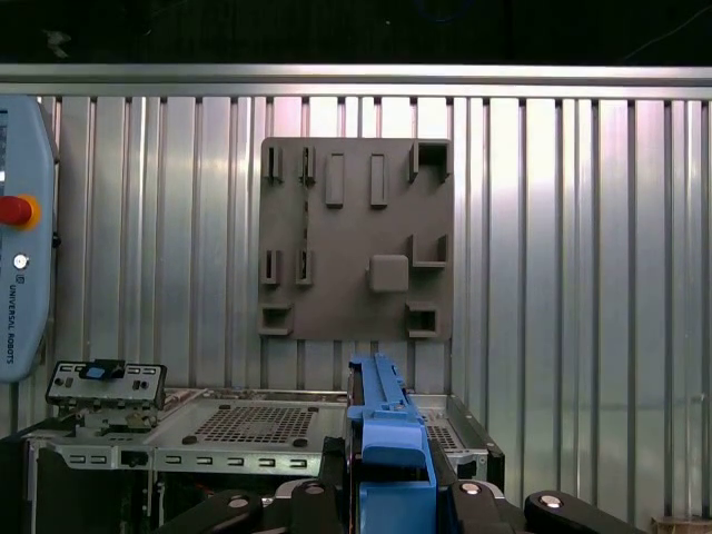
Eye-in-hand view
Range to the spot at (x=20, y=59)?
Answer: About 51.5in.
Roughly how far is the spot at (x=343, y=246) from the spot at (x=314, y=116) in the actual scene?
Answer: Looks like 5.8in.
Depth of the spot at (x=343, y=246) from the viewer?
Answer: Approximately 18.4in.
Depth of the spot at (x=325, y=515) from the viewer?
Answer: Its depth is about 3.8in.
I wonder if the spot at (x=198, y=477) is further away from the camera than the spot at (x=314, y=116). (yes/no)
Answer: No
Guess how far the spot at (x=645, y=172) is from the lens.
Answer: 18.8in or so.
